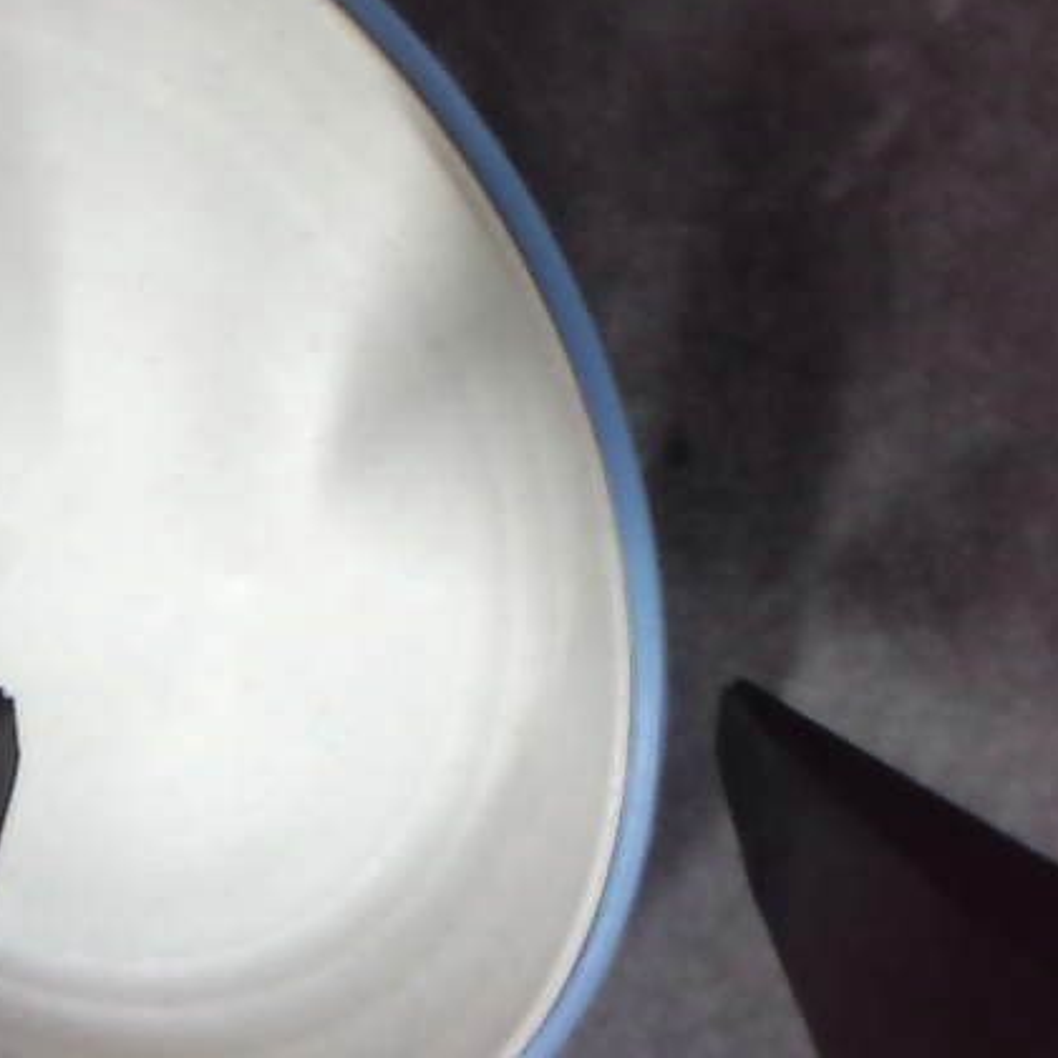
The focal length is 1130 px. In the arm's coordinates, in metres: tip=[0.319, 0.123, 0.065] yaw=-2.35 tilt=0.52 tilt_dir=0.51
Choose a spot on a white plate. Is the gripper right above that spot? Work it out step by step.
White plate: pixel (46, 316)
Where the gripper would land: (479, 634)
Error right in the picture ≈ -0.068 m
Error up in the picture ≈ 0.037 m
Picture right, in the arm's axes = (cos(yaw), sin(yaw)) = (cos(-2.35), sin(-2.35)) = (-0.703, -0.711)
Picture up, in the arm's axes = (-sin(yaw), cos(yaw)) = (0.711, -0.703)
Move = error right · picture right + error up · picture up = -0.068 · (-0.703, -0.711) + 0.037 · (0.711, -0.703) = (0.074, 0.022) m
New position = tip + move = (0.319, 0.123) + (0.074, 0.022) = (0.393, 0.145) m
Length of the move = √(0.074² + 0.022²) = 0.077 m
Lined up (within 0.02 m)? 0.077 ≥ 0.02, so no
